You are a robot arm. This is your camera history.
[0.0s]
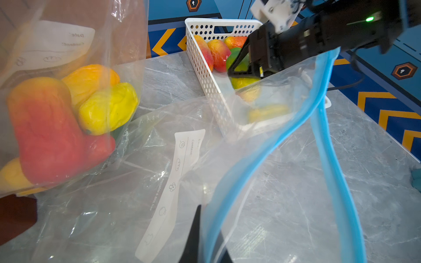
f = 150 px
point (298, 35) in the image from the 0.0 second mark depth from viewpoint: 20 cm
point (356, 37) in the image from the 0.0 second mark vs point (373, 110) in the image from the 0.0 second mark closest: point (356, 37) in the image from the 0.0 second mark
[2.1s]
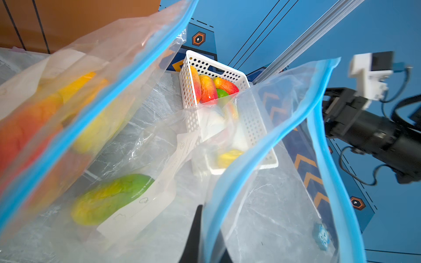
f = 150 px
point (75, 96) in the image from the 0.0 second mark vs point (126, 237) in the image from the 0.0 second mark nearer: point (75, 96) in the image from the 0.0 second mark
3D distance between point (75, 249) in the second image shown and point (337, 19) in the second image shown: 92 cm
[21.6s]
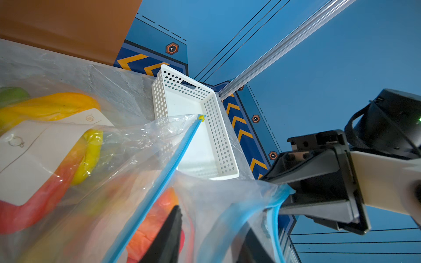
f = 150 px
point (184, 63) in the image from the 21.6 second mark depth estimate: 56 cm
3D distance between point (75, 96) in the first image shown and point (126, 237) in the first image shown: 20 cm
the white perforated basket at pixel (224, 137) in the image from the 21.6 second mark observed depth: 56 cm
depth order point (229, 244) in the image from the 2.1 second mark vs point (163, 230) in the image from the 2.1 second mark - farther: point (229, 244) in the image from the 2.1 second mark
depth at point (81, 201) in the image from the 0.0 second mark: 24 cm
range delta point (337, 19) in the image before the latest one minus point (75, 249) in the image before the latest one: 32 cm
